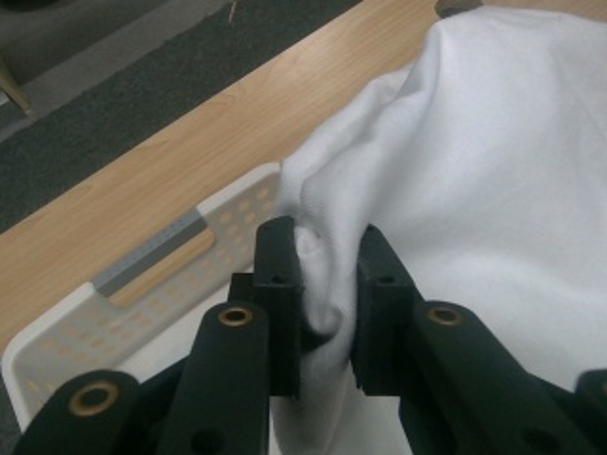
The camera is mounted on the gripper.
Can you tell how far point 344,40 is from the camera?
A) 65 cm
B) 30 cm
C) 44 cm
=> C
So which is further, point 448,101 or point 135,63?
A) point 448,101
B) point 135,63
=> B
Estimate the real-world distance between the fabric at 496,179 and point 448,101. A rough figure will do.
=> 2 cm
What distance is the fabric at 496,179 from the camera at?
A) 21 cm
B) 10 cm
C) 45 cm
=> B
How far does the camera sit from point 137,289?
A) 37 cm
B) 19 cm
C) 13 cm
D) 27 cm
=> D
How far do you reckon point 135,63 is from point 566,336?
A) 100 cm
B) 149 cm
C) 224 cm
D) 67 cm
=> B
